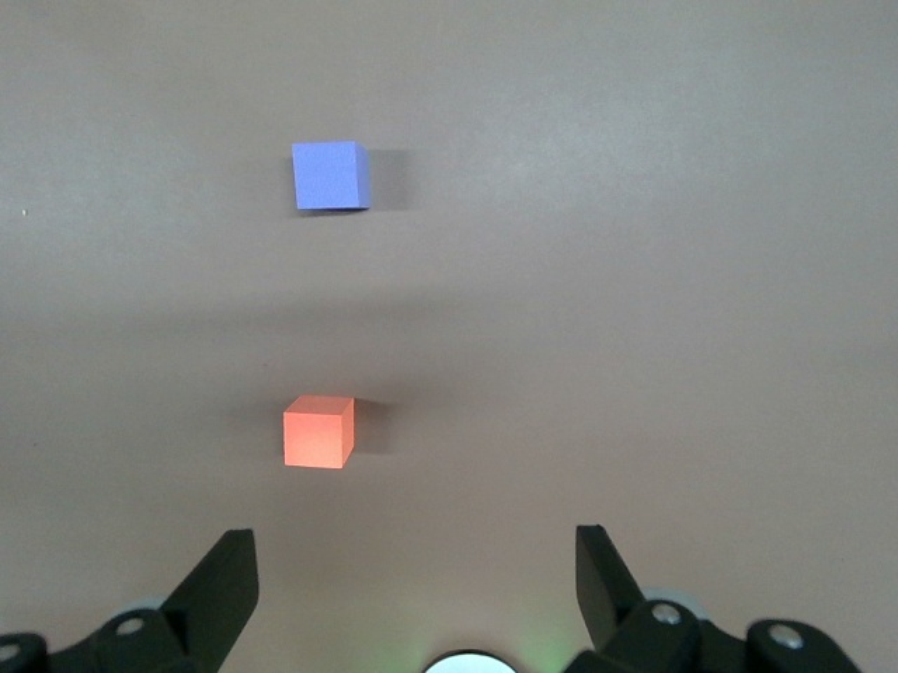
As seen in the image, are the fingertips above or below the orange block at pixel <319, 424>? below
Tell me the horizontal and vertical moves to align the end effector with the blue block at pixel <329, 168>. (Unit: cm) left: 10.1 cm, up: 17.8 cm
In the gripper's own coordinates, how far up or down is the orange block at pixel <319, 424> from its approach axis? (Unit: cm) down: 7.6 cm
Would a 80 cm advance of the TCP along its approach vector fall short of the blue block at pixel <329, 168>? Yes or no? no
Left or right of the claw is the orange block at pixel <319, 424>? left
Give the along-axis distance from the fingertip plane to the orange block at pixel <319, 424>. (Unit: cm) 39.7 cm
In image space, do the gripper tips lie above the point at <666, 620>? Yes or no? yes
